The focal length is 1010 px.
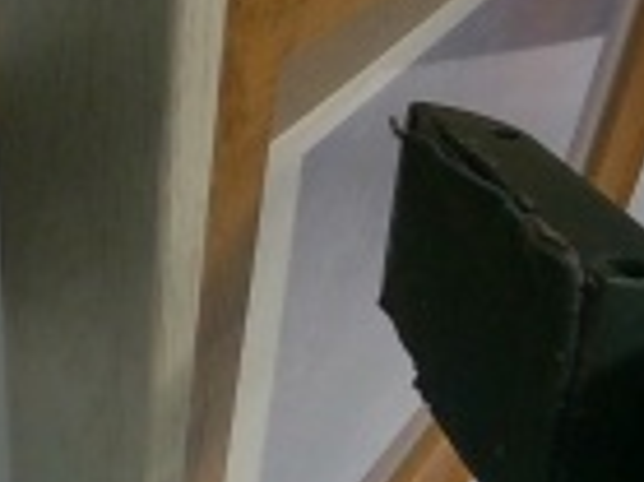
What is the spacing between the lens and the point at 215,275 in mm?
92

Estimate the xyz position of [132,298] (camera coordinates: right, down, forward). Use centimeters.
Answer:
(-1.6, 0.5, 8.5)

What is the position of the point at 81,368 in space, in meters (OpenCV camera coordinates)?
(-0.022, 0.012, 0.093)

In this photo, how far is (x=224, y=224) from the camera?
0.300 ft

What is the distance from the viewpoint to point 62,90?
0.081 m

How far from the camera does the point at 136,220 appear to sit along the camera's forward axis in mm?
81

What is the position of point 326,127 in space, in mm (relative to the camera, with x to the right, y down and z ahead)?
(0, -12, 109)

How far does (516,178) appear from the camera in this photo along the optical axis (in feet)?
0.292

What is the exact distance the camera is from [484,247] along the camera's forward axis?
0.286 ft

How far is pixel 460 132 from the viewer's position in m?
0.094

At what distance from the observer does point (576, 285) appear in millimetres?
78

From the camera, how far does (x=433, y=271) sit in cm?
9.3
